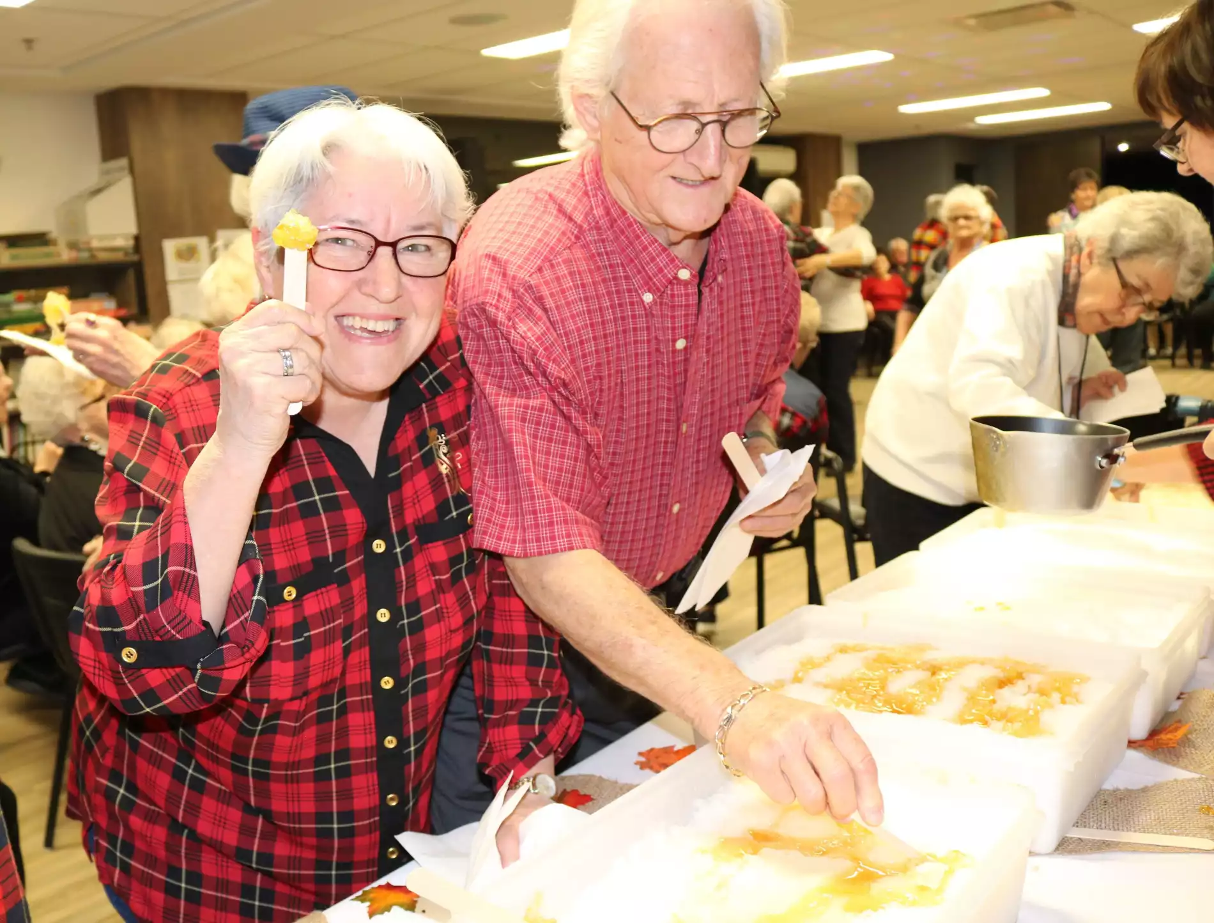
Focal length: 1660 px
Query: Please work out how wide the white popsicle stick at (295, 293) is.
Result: 0.02 metres
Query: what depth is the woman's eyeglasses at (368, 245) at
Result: 1.47 metres
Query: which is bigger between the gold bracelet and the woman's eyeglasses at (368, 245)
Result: The woman's eyeglasses
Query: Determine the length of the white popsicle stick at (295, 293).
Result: 0.13 metres
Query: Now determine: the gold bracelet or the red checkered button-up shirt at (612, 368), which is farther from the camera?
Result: The red checkered button-up shirt
